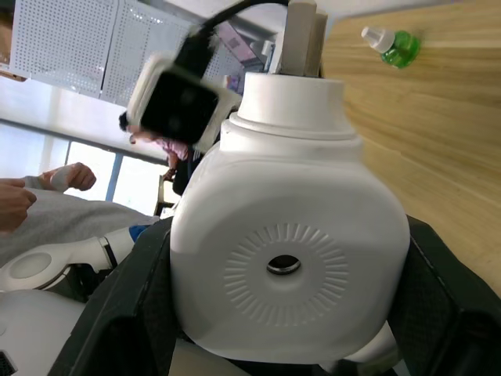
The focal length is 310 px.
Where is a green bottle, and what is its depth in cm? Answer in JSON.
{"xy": [399, 47], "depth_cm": 40.2}
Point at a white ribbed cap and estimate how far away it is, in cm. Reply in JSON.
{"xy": [380, 38], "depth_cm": 40.0}
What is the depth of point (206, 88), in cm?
20.2
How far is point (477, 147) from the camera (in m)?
0.311
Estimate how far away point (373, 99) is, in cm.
48.0
